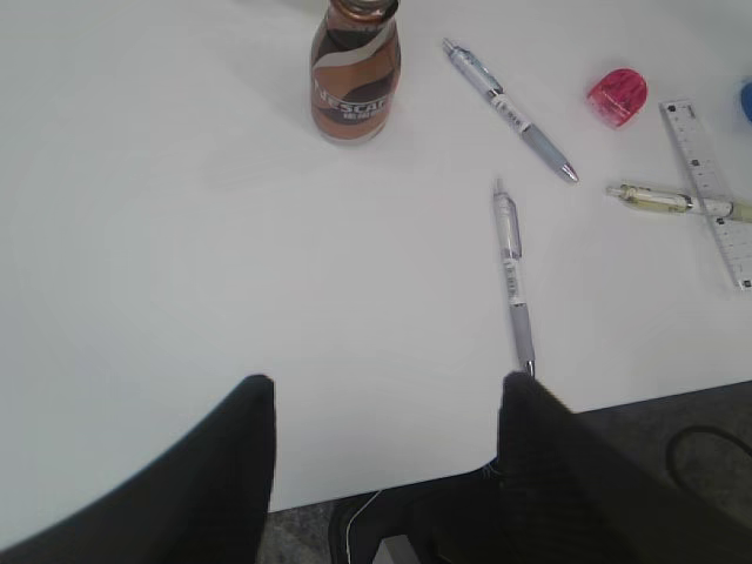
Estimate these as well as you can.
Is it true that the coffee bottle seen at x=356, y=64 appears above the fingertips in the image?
yes
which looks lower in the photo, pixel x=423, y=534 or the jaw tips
pixel x=423, y=534
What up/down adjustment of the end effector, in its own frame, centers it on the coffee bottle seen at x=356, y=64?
0.060 m up
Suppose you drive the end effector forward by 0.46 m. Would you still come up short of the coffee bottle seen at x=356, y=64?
no
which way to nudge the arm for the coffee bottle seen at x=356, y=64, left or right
left
